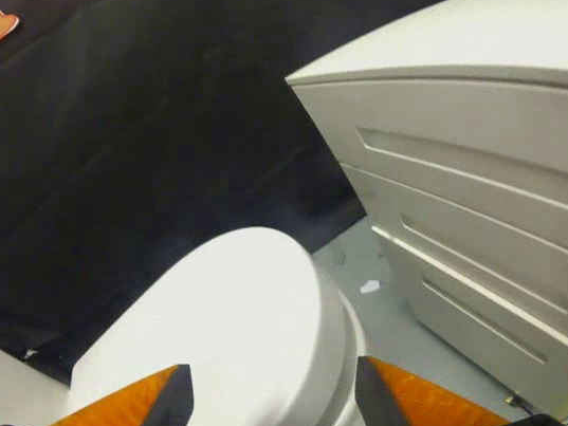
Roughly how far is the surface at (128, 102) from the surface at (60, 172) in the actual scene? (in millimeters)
199
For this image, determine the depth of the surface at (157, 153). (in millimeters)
615
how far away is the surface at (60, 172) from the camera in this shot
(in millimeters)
554
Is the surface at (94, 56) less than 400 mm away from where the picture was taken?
No
